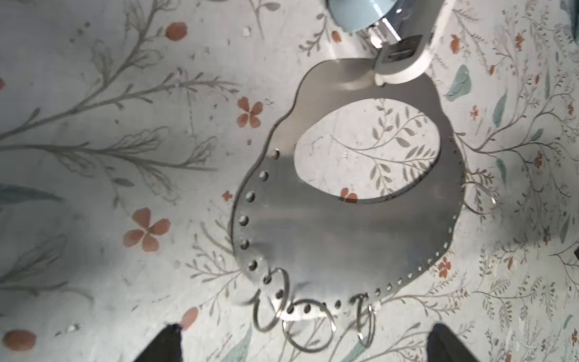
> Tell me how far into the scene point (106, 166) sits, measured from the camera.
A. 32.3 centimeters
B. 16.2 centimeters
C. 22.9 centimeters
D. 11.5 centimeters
D. 11.5 centimeters
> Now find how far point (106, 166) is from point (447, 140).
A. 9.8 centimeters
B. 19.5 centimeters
B. 19.5 centimeters
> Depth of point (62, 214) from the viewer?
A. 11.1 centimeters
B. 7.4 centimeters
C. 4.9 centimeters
A. 11.1 centimeters
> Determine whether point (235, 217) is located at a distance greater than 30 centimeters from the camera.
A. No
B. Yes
A. No
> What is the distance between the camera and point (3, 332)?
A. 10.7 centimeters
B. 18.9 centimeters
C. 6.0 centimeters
A. 10.7 centimeters
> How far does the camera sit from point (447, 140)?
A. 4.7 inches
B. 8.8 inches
B. 8.8 inches
